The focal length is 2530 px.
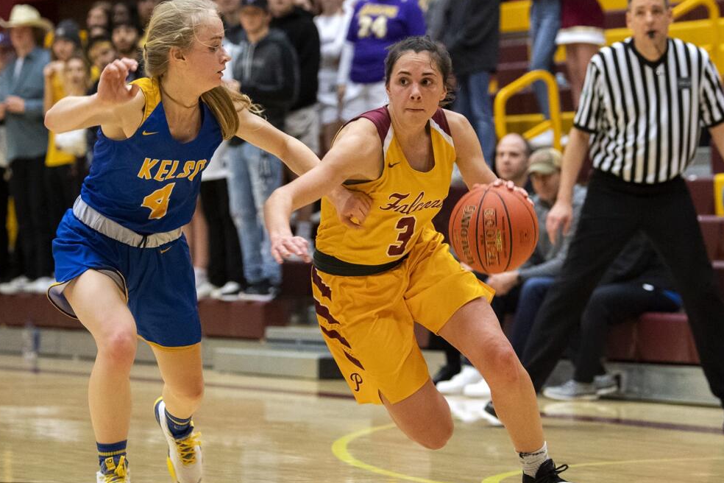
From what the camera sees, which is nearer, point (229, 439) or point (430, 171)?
point (430, 171)

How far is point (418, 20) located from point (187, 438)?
380 inches

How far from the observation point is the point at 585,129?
1242 cm

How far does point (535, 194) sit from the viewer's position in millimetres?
15496

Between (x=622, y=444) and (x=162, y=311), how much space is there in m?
3.63

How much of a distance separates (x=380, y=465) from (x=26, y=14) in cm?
1250

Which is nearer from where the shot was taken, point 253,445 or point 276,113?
point 253,445

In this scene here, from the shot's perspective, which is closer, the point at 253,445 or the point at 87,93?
the point at 253,445

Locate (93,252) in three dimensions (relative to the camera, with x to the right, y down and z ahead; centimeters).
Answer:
(-87, 4, 819)

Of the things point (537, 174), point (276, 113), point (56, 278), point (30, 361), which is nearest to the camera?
point (56, 278)

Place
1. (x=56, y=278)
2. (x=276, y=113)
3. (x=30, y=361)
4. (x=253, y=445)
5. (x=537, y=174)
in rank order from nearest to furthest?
(x=56, y=278) < (x=253, y=445) < (x=537, y=174) < (x=276, y=113) < (x=30, y=361)

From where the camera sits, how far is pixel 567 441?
11593 mm

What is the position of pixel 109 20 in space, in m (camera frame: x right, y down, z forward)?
(-2.34, -2.04, 23.43)

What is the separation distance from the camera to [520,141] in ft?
49.2

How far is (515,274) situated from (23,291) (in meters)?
9.10

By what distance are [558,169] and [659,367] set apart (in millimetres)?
1301

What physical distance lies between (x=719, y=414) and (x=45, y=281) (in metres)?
9.66

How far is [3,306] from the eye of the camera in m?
24.0

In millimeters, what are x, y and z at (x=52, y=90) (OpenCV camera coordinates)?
(-2548, -1239, 20802)

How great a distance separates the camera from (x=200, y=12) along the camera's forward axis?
813 centimetres

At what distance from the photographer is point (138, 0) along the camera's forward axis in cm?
3325

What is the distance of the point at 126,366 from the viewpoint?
7.83 meters

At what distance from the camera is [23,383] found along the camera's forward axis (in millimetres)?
17448
